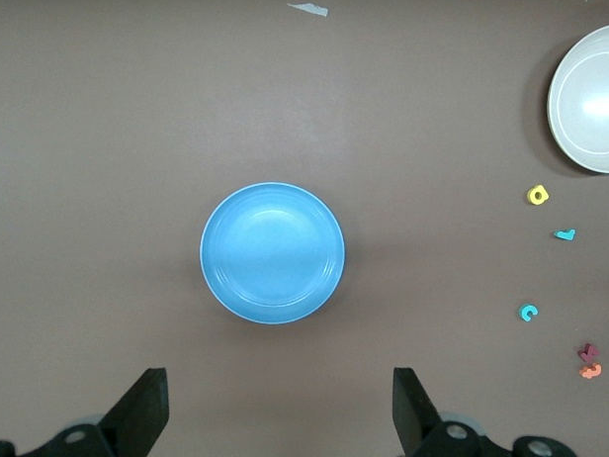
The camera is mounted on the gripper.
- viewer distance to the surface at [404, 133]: 53.6 cm
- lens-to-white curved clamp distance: No white curved clamp in view
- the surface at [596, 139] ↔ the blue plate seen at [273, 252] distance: 49.1 cm
